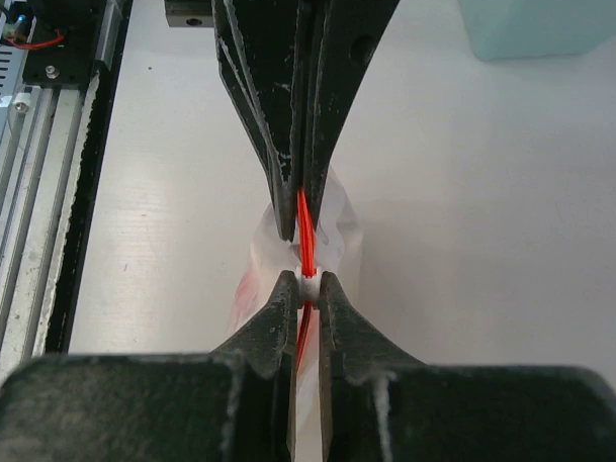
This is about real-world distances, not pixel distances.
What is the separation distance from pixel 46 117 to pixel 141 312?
0.252 metres

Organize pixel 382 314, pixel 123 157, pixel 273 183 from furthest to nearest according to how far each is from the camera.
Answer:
pixel 123 157 > pixel 382 314 > pixel 273 183

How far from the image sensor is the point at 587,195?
46.0cm

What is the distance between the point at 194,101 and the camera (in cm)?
46.5

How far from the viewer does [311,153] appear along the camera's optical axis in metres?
0.136

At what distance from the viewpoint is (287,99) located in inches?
4.74

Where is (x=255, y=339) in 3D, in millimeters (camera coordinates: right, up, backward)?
(-11, -23, -85)

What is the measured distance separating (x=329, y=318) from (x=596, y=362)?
0.443 metres

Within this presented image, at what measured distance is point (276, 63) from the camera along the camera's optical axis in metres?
0.111

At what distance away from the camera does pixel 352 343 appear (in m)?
0.083

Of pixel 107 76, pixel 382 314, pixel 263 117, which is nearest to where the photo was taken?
pixel 263 117

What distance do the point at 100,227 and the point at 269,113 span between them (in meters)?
0.362

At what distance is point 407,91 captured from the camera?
485 millimetres

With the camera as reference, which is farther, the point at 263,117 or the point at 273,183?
the point at 273,183

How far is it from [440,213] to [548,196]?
0.447ft

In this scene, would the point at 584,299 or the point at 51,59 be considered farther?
the point at 51,59

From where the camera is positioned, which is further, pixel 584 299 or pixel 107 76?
pixel 107 76

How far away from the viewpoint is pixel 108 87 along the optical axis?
473 mm

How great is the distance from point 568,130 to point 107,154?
551 mm

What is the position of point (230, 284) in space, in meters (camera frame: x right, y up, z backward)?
(-0.080, -0.055, -0.408)

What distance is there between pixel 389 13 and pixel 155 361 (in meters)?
0.104

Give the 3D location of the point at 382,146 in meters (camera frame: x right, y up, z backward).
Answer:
(0.088, 0.099, -0.462)

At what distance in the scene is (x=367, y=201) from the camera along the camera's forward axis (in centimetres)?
44.2
